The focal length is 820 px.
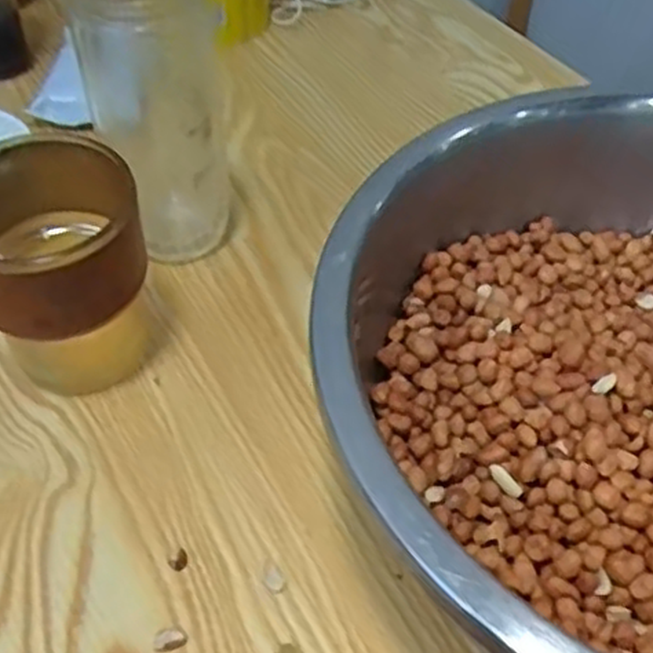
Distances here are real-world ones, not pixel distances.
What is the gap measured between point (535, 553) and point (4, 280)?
9.33 inches

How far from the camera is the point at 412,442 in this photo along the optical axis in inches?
13.91

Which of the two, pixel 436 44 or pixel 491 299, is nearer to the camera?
pixel 491 299

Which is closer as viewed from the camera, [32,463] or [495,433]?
[495,433]

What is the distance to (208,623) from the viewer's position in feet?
1.12

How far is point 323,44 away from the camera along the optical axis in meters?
0.66

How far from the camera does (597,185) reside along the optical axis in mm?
440

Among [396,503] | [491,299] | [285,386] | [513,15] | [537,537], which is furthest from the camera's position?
[513,15]

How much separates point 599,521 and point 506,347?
0.269 ft

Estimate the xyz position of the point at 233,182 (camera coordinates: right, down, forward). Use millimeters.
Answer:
(-56, -87, 497)

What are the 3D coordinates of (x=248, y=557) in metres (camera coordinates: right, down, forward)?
(-0.034, 0.100, 0.361)

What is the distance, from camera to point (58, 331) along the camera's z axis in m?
0.37

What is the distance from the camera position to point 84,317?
0.37m

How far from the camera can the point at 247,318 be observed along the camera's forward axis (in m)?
0.46

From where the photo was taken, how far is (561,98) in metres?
0.40

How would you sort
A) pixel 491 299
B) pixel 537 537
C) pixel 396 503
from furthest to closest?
pixel 491 299, pixel 537 537, pixel 396 503

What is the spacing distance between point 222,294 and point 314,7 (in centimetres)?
33.5

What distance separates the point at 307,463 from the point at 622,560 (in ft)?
0.49

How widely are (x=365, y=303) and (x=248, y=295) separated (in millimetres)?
117

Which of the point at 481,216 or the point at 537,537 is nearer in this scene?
the point at 537,537

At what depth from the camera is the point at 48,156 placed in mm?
403

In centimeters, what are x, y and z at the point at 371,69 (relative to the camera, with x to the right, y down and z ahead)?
(3.5, -19.8, 62.7)

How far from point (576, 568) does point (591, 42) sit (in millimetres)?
1042
